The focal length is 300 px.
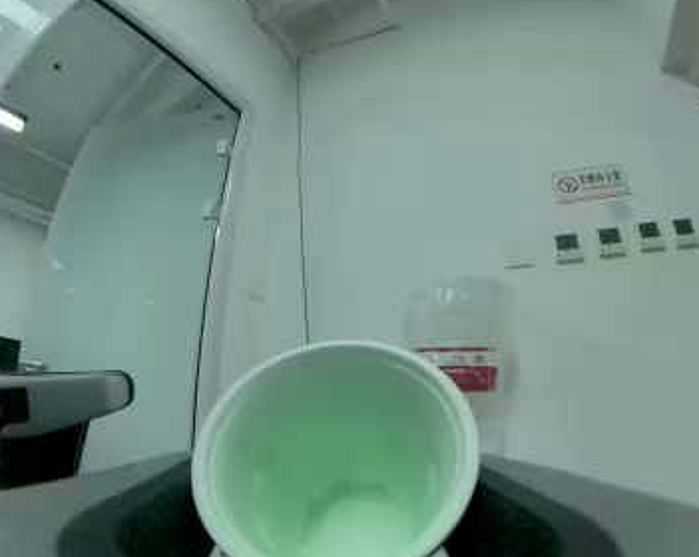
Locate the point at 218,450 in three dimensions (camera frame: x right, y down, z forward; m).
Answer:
(-0.041, 0.054, 0.080)

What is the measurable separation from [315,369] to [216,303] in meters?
1.105

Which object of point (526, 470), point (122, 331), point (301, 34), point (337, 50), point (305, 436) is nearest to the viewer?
point (526, 470)

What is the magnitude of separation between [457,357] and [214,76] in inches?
63.72

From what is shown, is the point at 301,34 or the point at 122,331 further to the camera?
the point at 301,34

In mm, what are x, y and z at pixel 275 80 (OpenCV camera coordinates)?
(-441, -1252, 1680)

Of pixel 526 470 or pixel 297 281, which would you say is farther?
pixel 297 281

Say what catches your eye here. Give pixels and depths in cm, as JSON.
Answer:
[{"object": "cup", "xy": [333, 462], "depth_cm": 10.7}]

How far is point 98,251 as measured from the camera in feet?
3.416

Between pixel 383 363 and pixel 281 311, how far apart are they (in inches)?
46.97

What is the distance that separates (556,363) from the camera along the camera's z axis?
78.0 centimetres

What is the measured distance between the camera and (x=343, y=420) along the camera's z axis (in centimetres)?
10.8

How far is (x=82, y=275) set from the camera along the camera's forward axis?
99.8 centimetres

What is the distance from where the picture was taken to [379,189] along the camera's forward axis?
1.245 metres

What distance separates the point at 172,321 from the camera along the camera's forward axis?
1017 millimetres

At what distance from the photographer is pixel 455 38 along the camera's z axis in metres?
1.383

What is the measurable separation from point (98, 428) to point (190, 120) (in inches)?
58.64

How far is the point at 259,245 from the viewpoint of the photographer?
134.5cm
